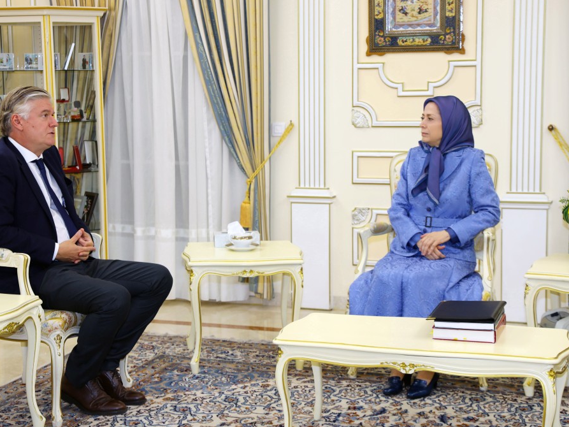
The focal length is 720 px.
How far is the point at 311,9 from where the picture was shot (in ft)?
15.5

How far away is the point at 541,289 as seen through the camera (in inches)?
129

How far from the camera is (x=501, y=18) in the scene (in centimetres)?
441

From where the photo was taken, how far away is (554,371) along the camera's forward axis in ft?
7.39

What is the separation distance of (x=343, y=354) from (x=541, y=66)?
2.70m

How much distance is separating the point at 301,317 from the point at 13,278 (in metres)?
2.06

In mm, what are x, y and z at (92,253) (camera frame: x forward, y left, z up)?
(3470, 936, -194)

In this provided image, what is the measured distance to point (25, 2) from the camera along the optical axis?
17.2ft

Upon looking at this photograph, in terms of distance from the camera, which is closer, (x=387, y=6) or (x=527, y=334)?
(x=527, y=334)

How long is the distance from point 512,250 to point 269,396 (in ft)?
6.60

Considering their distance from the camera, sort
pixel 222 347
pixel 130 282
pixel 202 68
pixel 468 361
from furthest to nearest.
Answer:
pixel 202 68, pixel 222 347, pixel 130 282, pixel 468 361

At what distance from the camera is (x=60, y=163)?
3.44 metres

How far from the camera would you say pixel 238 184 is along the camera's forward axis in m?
5.03

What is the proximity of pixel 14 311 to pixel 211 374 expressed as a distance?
3.96 ft

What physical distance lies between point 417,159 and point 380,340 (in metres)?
1.49

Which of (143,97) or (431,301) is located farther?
(143,97)

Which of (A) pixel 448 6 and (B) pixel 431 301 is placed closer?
(B) pixel 431 301

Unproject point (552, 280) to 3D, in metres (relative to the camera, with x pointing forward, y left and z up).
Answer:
(3.26, -1.21, -0.30)

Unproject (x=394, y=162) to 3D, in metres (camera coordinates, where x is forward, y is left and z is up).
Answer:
(4.06, -0.62, 0.29)

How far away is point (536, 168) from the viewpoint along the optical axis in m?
4.42

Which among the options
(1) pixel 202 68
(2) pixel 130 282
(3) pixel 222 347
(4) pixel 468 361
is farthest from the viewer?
(1) pixel 202 68

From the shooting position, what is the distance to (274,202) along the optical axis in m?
5.02

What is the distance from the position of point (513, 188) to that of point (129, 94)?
2.72m
